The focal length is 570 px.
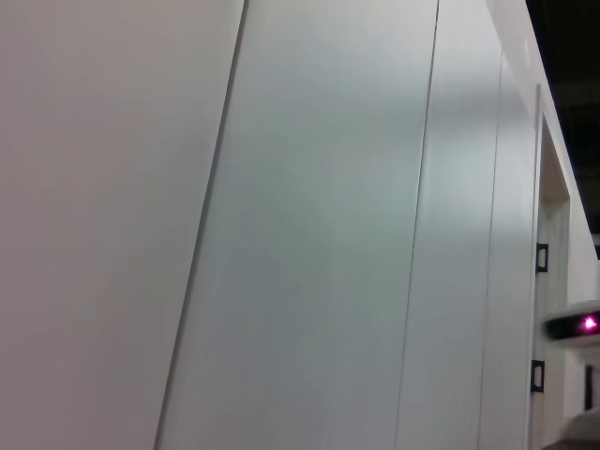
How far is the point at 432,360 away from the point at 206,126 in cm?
54.5

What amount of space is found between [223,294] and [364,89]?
0.326 meters

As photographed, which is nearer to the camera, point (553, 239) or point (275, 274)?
point (275, 274)

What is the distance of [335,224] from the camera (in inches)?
22.25

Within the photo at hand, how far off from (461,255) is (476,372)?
0.219 m

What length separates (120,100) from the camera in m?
0.335

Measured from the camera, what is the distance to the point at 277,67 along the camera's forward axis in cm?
47.9

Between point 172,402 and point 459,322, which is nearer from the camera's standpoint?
point 172,402

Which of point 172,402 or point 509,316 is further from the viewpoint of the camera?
point 509,316

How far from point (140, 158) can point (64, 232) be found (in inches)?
2.74

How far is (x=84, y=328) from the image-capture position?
30.8cm

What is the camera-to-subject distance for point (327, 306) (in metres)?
0.544

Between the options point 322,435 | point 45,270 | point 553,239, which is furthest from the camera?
point 553,239

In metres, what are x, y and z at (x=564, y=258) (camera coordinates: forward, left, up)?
(2.050, -0.963, -0.110)

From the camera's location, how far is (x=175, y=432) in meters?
0.358

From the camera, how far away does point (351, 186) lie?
601 millimetres

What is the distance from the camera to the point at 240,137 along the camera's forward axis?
43.5cm

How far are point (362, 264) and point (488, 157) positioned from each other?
615mm

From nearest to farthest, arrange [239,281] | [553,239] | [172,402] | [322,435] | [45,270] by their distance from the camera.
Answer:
[45,270] < [172,402] < [239,281] < [322,435] < [553,239]

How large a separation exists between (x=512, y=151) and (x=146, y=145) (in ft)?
3.699

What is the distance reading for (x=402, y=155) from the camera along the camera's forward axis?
734 millimetres

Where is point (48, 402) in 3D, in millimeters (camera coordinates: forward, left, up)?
(286, 122, -87)

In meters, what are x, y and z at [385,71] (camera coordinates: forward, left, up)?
(0.684, -0.110, 0.186)
